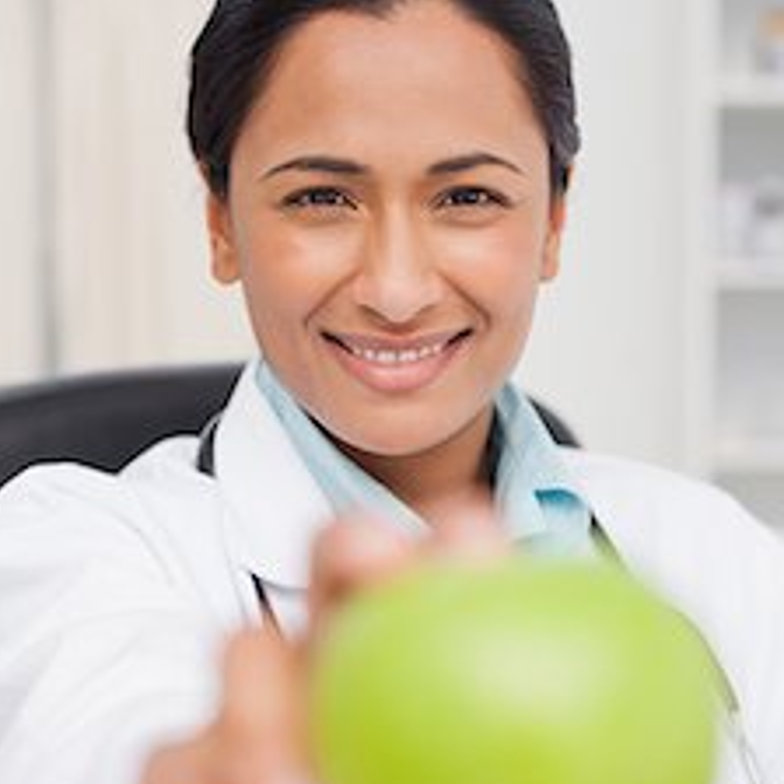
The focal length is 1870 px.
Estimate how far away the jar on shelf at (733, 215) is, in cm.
296.1
